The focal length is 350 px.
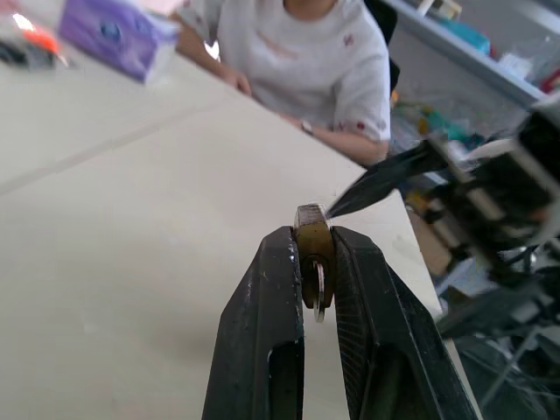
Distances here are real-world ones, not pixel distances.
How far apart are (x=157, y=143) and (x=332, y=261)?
0.307 meters

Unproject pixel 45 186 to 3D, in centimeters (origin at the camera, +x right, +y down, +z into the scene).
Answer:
(-15.6, -1.8, 22.7)

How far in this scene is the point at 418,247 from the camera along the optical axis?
50.7 centimetres

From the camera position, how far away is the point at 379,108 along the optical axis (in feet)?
2.678

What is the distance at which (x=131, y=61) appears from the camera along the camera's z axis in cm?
44.3

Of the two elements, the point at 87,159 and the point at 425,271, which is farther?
the point at 425,271

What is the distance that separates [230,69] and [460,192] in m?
0.759

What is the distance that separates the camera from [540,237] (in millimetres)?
167

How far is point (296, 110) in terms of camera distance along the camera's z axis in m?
0.853

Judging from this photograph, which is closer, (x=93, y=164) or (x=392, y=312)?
(x=392, y=312)

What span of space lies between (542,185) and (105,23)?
487 mm

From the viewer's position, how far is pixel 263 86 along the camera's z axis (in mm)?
838

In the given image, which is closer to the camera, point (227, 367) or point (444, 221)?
point (227, 367)

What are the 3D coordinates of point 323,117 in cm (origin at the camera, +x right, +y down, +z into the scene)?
(10.9, -24.0, 86.2)

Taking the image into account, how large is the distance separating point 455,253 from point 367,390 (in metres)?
0.160

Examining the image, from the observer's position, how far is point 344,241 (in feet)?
0.281

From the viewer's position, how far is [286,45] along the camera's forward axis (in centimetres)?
80.8
